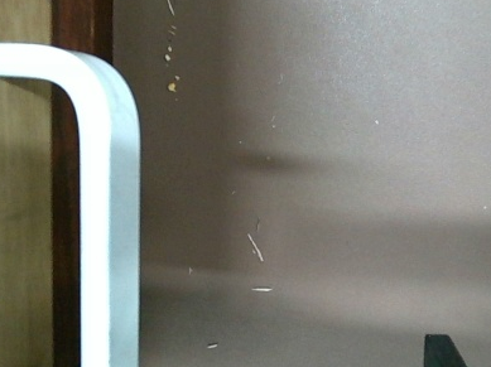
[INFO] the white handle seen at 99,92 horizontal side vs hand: left
